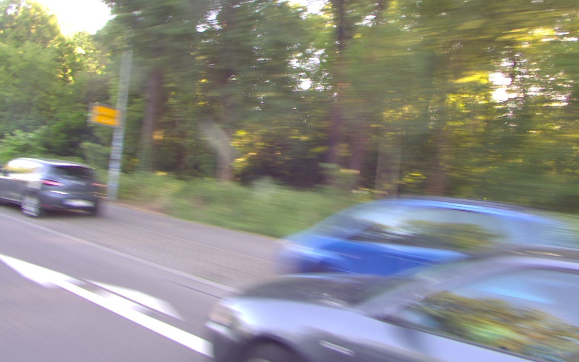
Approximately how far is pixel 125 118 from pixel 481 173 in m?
15.8

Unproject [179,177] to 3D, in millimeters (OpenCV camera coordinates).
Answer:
(-5587, -162, 20650)

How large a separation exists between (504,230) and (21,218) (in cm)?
1074

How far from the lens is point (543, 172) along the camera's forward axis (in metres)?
11.2

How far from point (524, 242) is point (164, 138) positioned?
17218mm

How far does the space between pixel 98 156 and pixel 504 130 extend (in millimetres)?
17533

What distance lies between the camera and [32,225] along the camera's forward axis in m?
9.52

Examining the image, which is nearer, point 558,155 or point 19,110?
point 558,155

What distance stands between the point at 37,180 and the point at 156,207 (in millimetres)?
4198

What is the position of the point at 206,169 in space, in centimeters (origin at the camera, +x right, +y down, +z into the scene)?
(-583, -80, 2880)

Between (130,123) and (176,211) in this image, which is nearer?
(176,211)

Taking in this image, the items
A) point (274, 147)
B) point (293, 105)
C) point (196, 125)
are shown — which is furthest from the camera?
point (274, 147)

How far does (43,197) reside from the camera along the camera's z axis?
33.0ft

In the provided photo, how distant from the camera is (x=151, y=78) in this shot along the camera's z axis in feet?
61.7

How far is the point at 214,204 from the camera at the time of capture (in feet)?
48.4

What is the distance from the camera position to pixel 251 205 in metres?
11.8

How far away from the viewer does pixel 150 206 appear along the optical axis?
14.5m

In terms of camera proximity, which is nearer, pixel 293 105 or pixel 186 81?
pixel 186 81

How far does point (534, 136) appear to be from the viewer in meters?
11.8

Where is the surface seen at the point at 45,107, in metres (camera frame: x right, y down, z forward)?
(-17.10, -4.96, 29.26)

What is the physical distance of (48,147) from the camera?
20654mm

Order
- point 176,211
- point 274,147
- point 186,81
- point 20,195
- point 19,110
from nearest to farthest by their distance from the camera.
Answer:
point 20,195 → point 186,81 → point 176,211 → point 274,147 → point 19,110

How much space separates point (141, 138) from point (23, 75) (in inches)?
551
